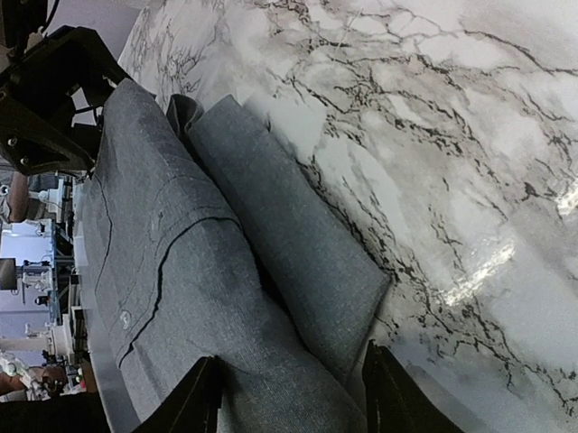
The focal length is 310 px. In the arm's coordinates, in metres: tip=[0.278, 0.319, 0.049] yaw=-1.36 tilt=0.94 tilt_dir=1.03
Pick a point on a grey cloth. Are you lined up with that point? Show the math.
Grey cloth: pixel (331, 286)
Going straight down, the gripper lands at: (284, 371)
Offset right in the picture ≈ 0.000 m
Offset up in the picture ≈ 0.027 m
Picture right, in the arm's axes = (cos(yaw), sin(yaw)) = (cos(-1.36), sin(-1.36)) = (0.209, -0.978)
Picture up, in the arm's axes = (-sin(yaw), cos(yaw)) = (0.978, 0.209)
Move = offset right × picture right + offset up × picture up = 0.000 × (0.209, -0.978) + 0.027 × (0.978, 0.209) = (0.026, 0.006) m
Goal = tip + move = (0.278, 0.319) + (0.026, 0.006) = (0.304, 0.325) m
Length of the move = √(0.026² + 0.006²) = 0.027 m
Lined up (within 0.02 m)? 0.027 ≥ 0.02, so no
